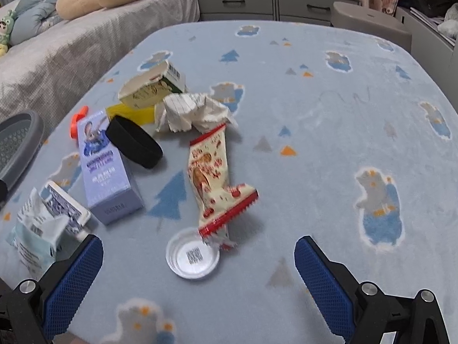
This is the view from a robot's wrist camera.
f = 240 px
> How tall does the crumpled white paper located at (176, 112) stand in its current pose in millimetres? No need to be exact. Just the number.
50
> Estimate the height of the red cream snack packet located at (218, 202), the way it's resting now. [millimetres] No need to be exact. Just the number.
45
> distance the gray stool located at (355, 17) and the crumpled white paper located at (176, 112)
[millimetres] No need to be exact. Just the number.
683
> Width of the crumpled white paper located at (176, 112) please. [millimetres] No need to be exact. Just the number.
38
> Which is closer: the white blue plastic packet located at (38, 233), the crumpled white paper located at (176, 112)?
white blue plastic packet
